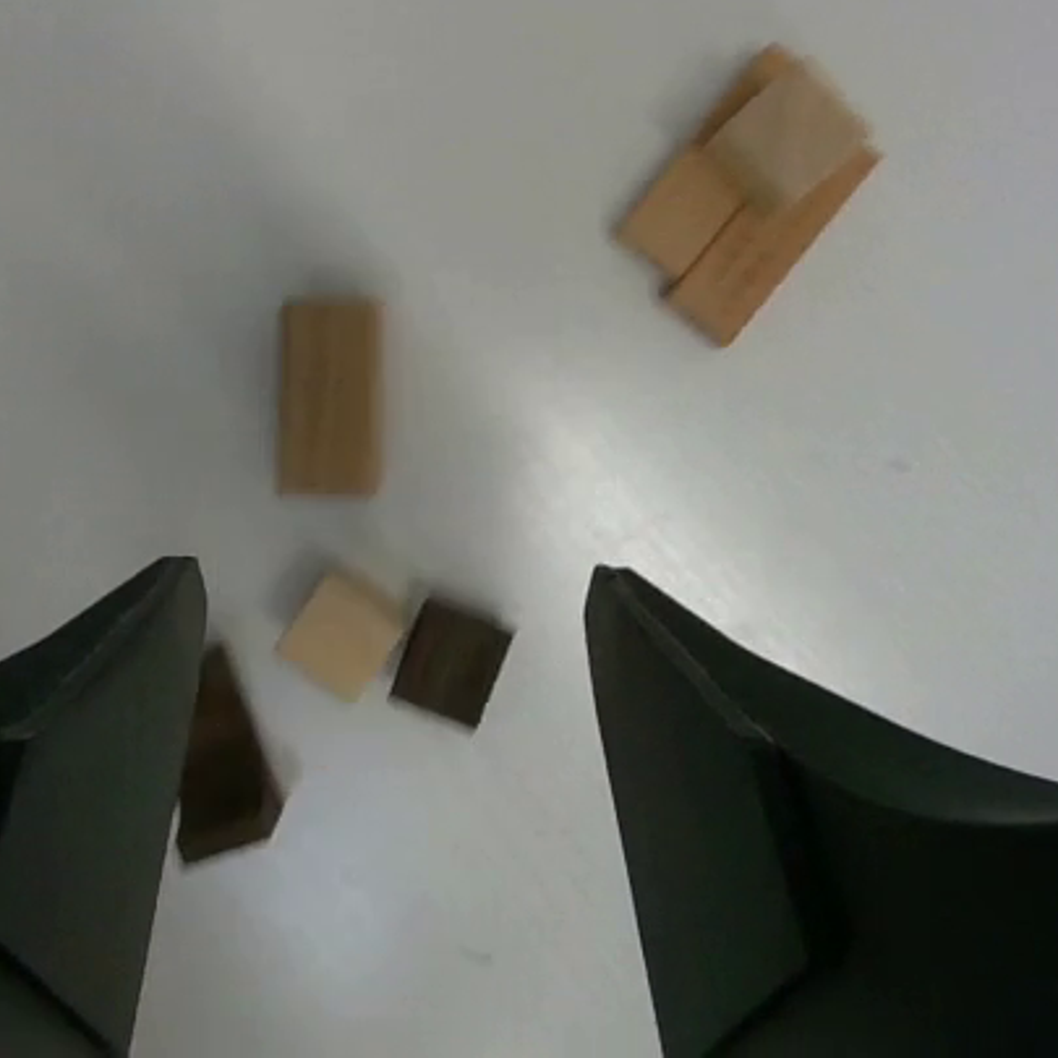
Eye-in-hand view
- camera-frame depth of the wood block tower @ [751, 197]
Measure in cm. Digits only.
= 31.1
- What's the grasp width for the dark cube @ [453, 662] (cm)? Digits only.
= 3.0
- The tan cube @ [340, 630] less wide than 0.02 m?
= No.
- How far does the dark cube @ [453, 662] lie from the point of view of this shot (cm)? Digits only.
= 32.0
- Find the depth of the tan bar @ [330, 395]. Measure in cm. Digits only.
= 30.7
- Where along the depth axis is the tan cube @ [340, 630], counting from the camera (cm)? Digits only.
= 32.5
